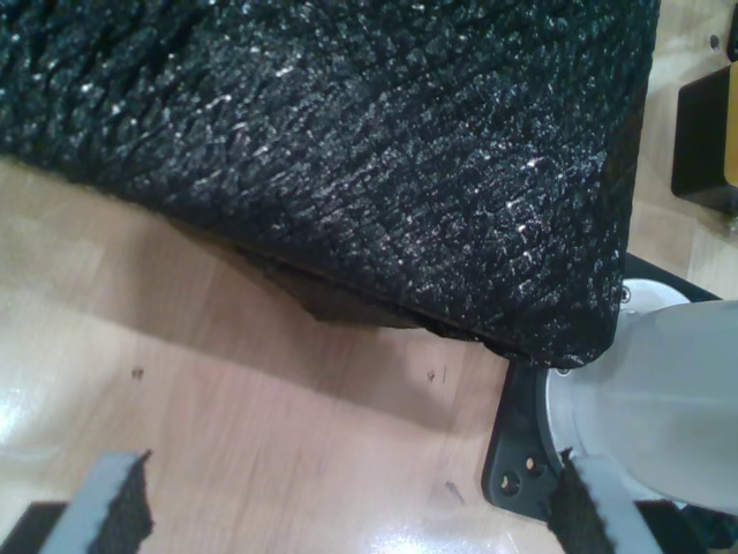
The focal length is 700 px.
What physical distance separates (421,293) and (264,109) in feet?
0.249

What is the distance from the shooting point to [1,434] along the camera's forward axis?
25.9 cm

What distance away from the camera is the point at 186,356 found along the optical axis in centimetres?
28.8

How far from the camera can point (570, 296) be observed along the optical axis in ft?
0.822

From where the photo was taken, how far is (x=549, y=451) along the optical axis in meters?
0.333

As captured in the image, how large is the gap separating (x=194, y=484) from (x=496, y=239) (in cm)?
15.6

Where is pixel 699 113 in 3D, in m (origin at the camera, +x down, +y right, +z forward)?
(-0.094, 0.183, 0.395)

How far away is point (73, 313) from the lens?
0.894 ft

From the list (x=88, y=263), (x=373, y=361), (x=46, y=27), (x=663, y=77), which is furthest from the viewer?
(x=663, y=77)

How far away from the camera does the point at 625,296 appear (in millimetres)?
362

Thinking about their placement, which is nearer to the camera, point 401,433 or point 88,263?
point 88,263

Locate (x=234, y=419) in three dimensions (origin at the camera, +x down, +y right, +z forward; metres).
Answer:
(0.057, -0.056, 0.293)

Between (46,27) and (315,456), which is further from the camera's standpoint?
(315,456)

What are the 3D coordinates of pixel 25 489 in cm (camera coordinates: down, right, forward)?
(7.6, -12.7, 26.1)

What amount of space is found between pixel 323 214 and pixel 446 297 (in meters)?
0.050

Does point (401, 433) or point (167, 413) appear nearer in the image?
point (167, 413)

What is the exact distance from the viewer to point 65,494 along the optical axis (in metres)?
0.266

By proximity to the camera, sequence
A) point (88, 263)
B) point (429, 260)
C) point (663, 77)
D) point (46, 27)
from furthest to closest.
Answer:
point (663, 77) → point (88, 263) → point (429, 260) → point (46, 27)

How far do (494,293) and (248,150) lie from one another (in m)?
0.094

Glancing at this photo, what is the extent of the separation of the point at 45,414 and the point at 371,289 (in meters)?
0.137

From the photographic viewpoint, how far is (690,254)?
40.6 cm

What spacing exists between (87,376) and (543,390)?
203 mm

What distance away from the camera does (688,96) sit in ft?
1.327
